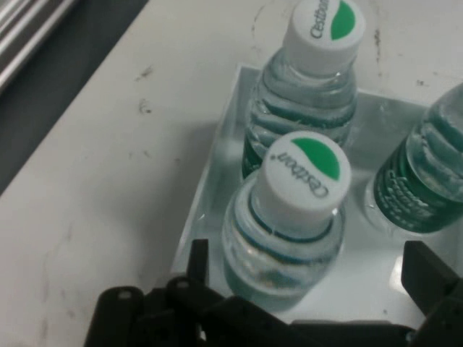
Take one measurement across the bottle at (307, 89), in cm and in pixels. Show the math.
Real size: about 5.1 cm
Endpoints: (256, 84), (356, 95)
Size in the image = sqrt((356 - 256)^2 + (95 - 84)^2) = 101 px
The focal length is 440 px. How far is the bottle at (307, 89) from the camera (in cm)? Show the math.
Distance from the camera = focal length * real size / size in the image = 440 * 5.1 / 101 = 22.2 cm
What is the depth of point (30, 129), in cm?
61.5
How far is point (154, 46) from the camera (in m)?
0.408
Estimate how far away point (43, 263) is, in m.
0.325
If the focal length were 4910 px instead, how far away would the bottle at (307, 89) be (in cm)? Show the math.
Distance from the camera = focal length * real size / size in the image = 4910 * 5.1 / 101 = 247.9 cm
